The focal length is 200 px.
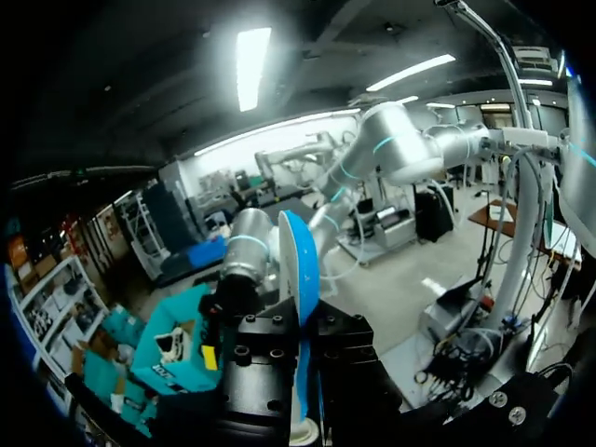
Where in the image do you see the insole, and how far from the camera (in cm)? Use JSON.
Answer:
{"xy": [300, 278], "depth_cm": 9.5}

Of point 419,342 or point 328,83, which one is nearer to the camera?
point 419,342

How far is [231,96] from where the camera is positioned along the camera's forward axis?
10.922ft

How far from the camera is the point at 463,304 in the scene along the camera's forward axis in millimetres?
764

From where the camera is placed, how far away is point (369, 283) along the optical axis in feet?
5.518

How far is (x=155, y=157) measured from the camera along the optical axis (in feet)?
12.842

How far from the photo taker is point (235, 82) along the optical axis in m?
2.767

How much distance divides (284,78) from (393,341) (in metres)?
4.793

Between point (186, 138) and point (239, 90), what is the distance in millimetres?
3424

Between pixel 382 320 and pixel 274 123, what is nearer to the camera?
pixel 382 320

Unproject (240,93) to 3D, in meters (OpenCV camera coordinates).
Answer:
(-0.870, -1.882, 2.154)

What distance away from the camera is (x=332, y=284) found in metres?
1.683

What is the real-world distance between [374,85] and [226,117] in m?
3.895

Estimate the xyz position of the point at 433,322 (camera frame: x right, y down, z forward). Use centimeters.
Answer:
(70.5, 50.6, 81.1)

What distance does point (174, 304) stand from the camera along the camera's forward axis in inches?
27.43

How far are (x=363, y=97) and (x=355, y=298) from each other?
5431 mm

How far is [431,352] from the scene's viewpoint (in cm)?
79.5

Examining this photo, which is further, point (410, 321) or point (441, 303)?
point (410, 321)
